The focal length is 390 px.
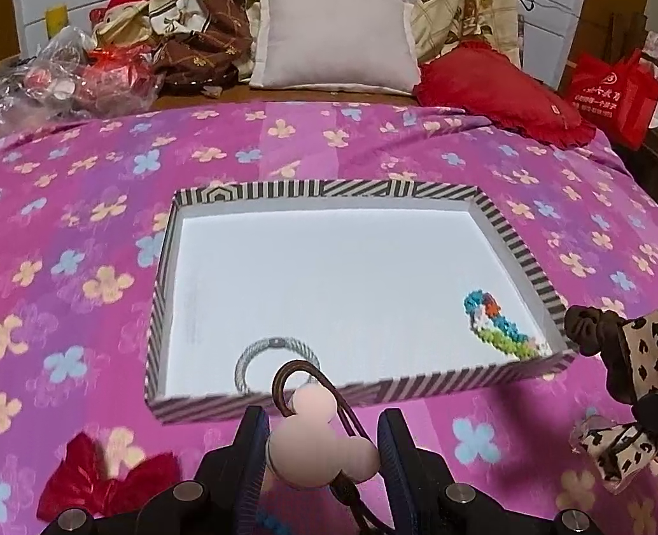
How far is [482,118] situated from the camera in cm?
69.4

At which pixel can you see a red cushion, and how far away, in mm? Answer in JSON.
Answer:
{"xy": [505, 95], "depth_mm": 739}

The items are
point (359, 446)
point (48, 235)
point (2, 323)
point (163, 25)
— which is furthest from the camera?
point (163, 25)

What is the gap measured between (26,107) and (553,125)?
1.069 meters

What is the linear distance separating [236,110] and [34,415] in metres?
0.559

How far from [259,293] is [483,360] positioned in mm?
192

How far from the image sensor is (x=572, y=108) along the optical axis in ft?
2.479

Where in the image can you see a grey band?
(263, 356)

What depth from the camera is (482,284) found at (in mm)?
357

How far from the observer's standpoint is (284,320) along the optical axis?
303mm

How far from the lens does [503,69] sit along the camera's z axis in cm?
80.1

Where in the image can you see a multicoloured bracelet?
(499, 325)

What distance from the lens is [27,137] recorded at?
54.6 centimetres

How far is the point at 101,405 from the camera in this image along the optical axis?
233 millimetres

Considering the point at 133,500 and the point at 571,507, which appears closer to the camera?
the point at 133,500

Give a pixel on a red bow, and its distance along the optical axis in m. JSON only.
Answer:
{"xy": [99, 481], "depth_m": 0.179}

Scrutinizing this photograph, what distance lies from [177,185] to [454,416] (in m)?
0.387

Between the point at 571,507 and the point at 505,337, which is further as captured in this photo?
the point at 505,337

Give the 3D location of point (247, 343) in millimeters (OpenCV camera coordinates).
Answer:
(-60, 56, 284)

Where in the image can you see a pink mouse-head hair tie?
(321,442)

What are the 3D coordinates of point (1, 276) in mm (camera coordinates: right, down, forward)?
(-351, -7, 314)

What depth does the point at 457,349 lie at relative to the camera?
0.981 feet
